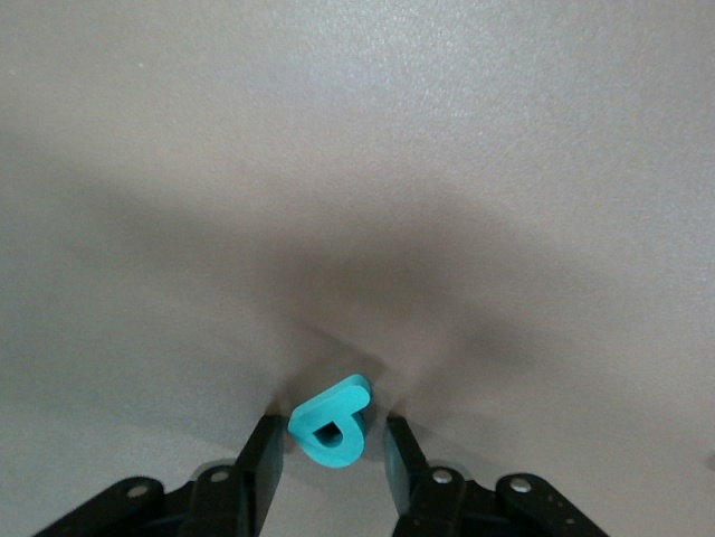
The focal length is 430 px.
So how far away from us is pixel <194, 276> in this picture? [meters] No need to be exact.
0.14 meters

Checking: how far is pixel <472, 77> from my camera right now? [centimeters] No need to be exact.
12 centimeters

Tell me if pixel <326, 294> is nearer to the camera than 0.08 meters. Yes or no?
No

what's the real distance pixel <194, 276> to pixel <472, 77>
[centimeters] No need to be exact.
10 centimeters

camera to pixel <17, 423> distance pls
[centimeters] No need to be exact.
16 centimeters

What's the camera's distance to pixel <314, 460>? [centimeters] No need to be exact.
16 centimeters

